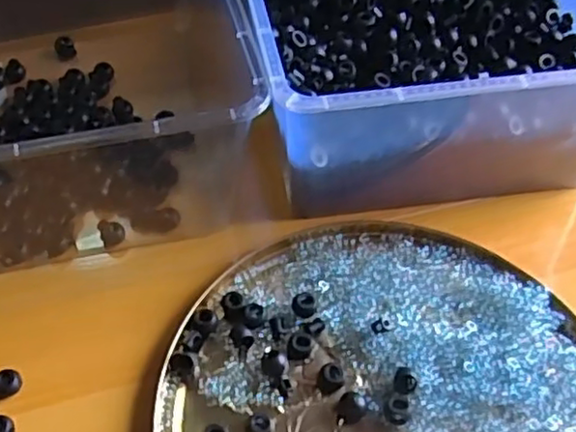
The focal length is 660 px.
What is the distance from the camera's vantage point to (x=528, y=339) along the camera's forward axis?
0.447 m

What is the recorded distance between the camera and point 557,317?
1.515 ft

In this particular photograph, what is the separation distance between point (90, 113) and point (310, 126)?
21.2 cm

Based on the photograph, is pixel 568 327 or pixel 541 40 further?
pixel 541 40

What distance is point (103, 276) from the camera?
18.84 inches

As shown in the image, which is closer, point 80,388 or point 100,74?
point 80,388

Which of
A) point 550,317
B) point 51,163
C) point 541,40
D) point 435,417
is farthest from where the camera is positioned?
point 541,40

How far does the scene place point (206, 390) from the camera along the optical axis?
1.372 ft

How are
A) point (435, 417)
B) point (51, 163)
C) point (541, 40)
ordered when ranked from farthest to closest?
1. point (541, 40)
2. point (51, 163)
3. point (435, 417)

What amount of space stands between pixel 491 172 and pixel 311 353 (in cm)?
19.4

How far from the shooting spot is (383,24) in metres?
0.546

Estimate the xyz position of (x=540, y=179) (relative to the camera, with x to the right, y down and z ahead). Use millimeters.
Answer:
(193, -27, 529)

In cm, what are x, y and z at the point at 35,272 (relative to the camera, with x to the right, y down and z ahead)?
(-18.7, 4.1, 47.0)

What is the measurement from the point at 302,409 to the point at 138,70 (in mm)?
352

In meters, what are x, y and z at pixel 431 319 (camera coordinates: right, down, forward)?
(0.097, 0.072, 0.458)

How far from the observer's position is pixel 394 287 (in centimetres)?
47.1

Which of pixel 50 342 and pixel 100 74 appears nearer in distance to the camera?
pixel 50 342

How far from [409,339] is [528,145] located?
16.6cm

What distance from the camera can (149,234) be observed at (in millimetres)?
493

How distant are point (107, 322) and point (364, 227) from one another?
0.207m

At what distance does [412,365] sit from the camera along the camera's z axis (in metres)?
0.433

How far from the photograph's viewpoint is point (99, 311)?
1.531 ft
